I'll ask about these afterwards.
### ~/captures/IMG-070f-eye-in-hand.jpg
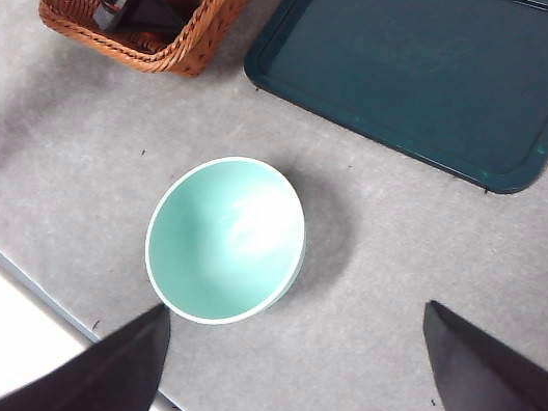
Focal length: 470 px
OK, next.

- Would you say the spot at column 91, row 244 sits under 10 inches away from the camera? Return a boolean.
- false
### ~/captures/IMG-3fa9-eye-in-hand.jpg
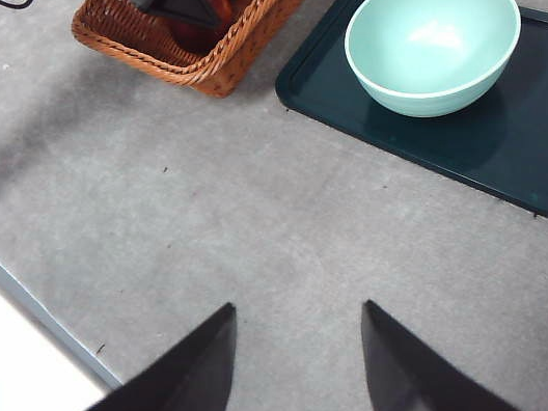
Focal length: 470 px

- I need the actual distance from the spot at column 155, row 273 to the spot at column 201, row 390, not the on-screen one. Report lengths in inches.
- 11.8 inches
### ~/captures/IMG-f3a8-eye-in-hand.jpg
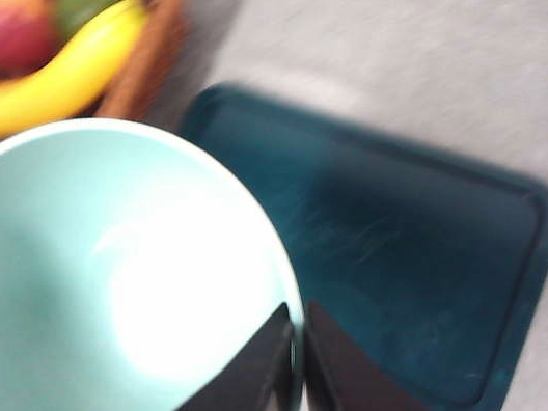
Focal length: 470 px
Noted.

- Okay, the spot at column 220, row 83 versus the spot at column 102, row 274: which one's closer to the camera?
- the spot at column 102, row 274
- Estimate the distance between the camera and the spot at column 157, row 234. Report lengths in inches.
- 7.0 inches
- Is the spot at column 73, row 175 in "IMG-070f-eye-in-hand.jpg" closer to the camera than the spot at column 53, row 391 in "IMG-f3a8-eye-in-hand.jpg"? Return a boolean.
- false
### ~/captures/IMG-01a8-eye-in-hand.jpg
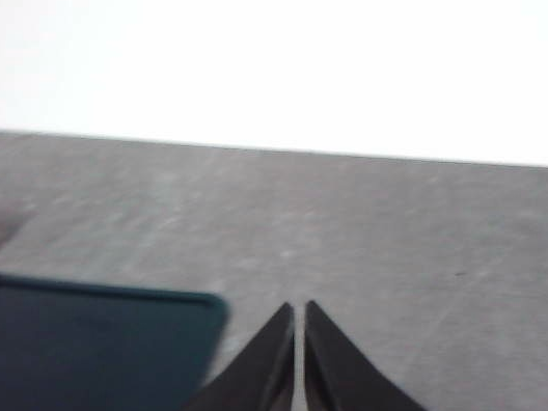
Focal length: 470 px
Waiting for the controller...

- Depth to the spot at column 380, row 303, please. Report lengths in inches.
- 17.6 inches
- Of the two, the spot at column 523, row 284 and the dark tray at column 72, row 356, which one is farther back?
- the spot at column 523, row 284
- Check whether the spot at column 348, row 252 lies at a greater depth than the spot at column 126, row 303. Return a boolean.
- true
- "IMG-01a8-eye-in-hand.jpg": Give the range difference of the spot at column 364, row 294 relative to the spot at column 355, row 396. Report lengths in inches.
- 15.0 inches
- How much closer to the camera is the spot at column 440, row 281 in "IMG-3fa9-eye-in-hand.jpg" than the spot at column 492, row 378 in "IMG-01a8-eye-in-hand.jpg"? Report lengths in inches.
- 2.5 inches
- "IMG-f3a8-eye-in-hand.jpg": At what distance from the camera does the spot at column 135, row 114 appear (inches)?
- 14.3 inches
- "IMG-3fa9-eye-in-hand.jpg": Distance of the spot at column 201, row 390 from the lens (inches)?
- 3.6 inches
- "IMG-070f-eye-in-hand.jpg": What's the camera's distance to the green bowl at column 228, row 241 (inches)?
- 15.3 inches
